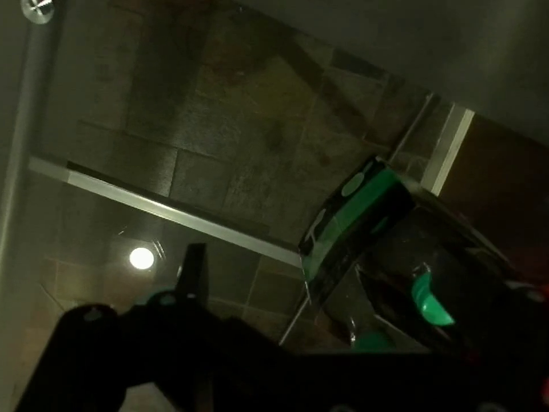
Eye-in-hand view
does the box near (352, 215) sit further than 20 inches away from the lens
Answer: no
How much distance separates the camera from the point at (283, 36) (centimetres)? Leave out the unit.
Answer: 102.0
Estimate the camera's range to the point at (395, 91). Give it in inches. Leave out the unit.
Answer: 42.5
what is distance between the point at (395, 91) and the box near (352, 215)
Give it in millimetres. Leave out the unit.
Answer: 850
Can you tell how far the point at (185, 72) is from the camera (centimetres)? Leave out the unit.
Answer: 105.3
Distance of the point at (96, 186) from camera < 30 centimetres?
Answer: no
